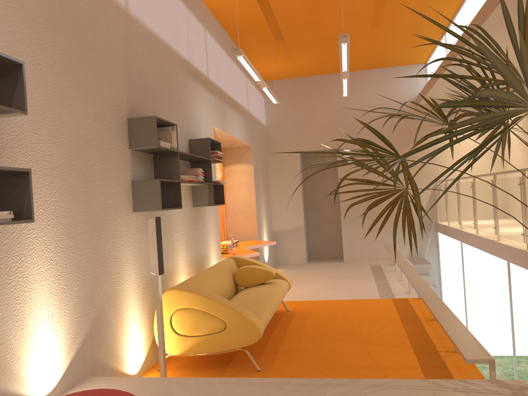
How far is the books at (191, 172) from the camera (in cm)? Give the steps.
Opposite edges: (180, 172), (203, 173)
Physical size ≈ 24.4 cm
Size in the image = √((203 - 180)² + (173 - 172)²) = 23 px
Focal length ≈ 460 px
Depth = focal length · physical size / size in the image = 460 · 24.4 / 23 = 488.0 cm
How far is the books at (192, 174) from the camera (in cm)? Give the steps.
Opposite edges: (180, 174), (204, 175)
Physical size ≈ 25.5 cm
Size in the image = √((204 - 180)² + (175 - 174)²) = 24 px
Depth = focal length · physical size / size in the image = 460 · 25.5 / 24 = 488.8 cm
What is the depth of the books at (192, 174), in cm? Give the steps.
Opposite edges: (180, 173), (204, 173)
Physical size ≈ 25.1 cm
Size in the image = 204 - 180 = 24 px
Depth = focal length · physical size / size in the image = 460 · 25.1 / 24 = 481.1 cm
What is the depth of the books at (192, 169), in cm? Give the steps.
Opposite edges: (180, 169), (203, 170)
Physical size ≈ 24.4 cm
Size in the image = √((203 - 180)² + (170 - 169)²) = 23 px
Depth = focal length · physical size / size in the image = 460 · 24.4 / 23 = 488.0 cm
